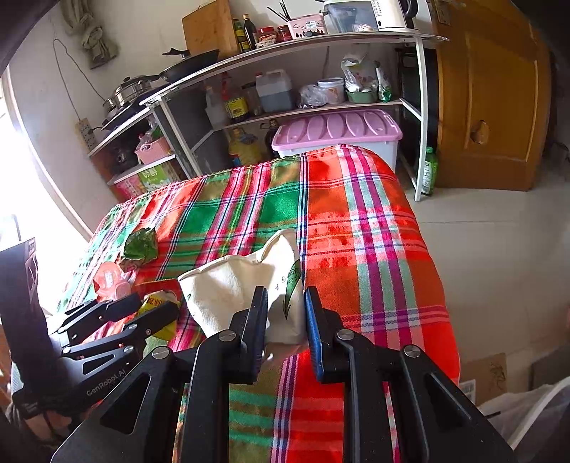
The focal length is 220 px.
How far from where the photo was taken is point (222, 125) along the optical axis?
3.361ft

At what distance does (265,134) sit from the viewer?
1.106 metres

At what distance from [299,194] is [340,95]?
0.886 metres

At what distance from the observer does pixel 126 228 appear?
1.082 feet

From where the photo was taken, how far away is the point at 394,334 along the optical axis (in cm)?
12.2

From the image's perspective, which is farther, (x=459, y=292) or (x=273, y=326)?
(x=459, y=292)

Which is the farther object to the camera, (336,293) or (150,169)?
(150,169)

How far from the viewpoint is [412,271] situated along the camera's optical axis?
148 mm

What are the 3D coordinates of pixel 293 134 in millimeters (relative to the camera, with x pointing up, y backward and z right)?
(453, -867, 42)

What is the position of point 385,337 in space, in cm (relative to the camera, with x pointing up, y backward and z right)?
(-6.5, -12.2, 6.7)

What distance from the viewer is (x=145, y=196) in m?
0.377

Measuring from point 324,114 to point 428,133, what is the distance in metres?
0.519

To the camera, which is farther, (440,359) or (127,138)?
(127,138)

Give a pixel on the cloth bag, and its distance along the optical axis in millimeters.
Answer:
(234,284), 136 millimeters

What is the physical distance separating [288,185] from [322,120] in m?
0.835

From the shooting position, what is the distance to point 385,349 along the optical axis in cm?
7.2

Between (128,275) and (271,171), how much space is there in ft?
0.795

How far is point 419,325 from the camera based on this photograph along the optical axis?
0.120 metres
